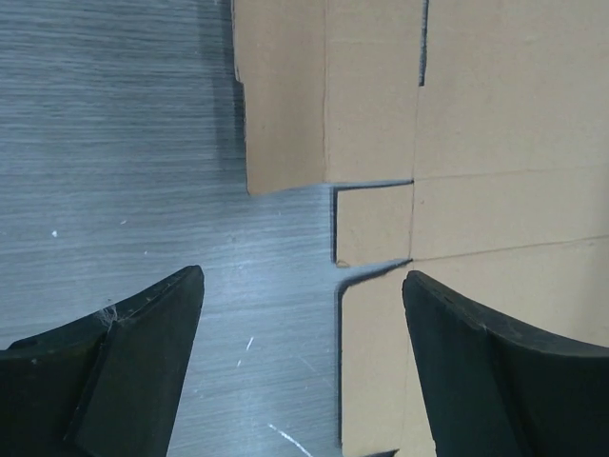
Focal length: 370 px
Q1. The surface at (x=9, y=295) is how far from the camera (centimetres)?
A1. about 21.1 centimeters

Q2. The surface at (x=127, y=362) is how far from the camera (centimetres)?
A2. about 8.7 centimeters

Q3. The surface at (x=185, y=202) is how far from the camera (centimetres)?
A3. about 22.1 centimeters

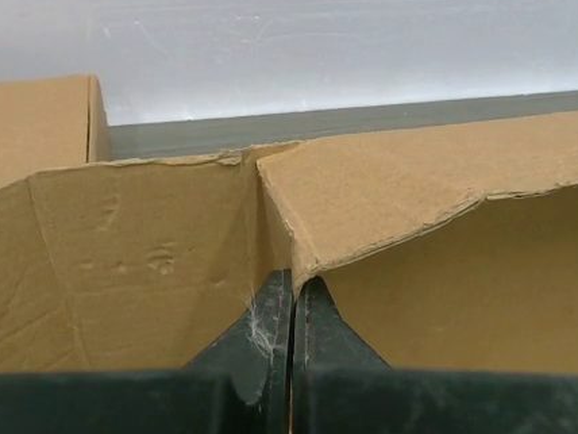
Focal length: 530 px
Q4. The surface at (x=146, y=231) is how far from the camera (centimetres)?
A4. about 18.9 centimeters

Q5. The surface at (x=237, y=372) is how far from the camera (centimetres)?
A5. about 8.1 centimeters

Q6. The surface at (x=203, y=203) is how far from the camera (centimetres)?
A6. about 18.5 centimeters

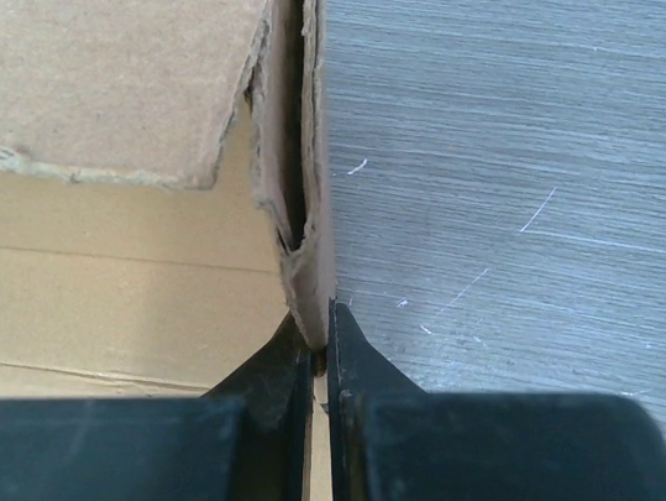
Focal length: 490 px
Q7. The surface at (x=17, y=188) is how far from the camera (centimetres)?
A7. about 25.3 centimeters

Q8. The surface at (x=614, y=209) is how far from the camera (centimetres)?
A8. about 24.1 centimeters

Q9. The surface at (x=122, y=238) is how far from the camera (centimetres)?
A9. about 25.0 centimeters

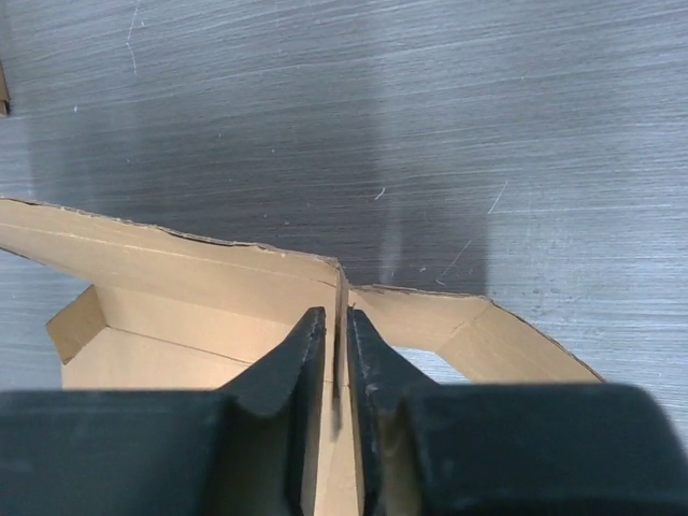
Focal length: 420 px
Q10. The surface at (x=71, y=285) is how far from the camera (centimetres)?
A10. about 46.3 centimeters

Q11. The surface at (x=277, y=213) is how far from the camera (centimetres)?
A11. about 37.9 centimeters

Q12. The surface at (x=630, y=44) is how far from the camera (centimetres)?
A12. about 28.5 centimeters

